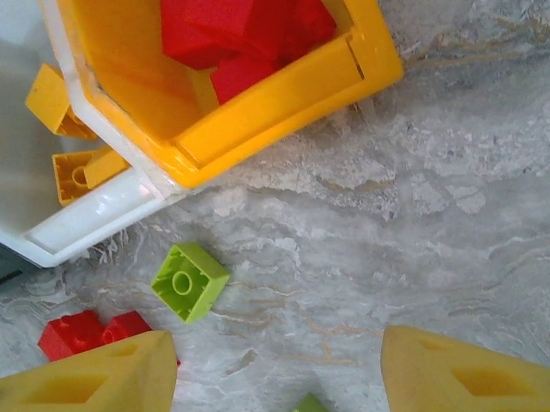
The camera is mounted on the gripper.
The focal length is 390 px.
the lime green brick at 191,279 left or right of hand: left
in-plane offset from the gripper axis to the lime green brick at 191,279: 4.6 centimetres to the left, 5.8 centimetres down
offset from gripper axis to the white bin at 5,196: 16.3 centimetres to the left, 2.6 centimetres down
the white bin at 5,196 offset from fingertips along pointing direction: 14.4 centimetres
